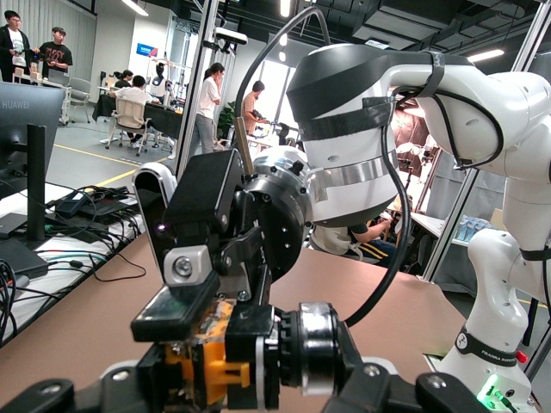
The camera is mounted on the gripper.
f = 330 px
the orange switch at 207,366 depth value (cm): 11.7
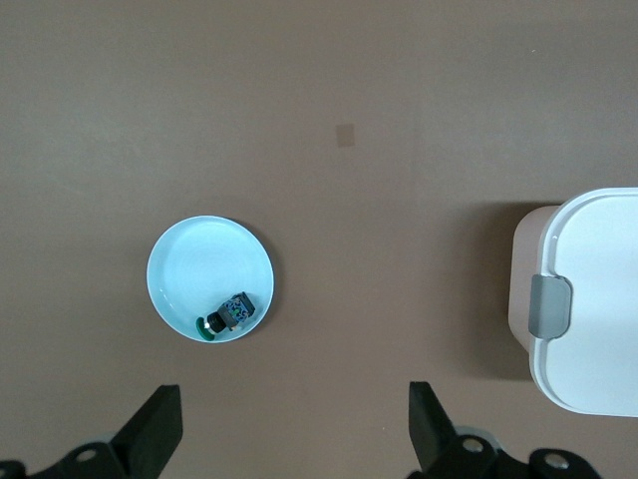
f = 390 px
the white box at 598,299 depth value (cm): 38.0
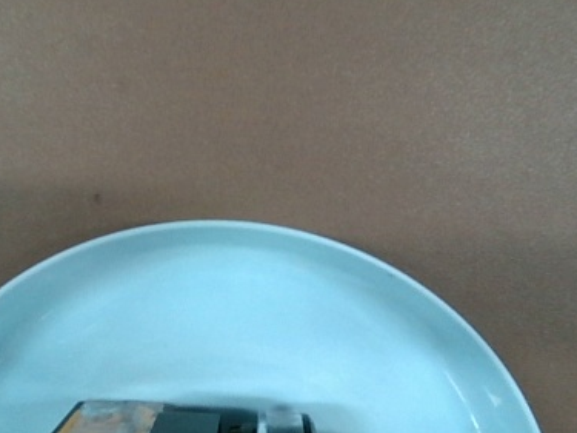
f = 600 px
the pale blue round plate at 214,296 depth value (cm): 16.6
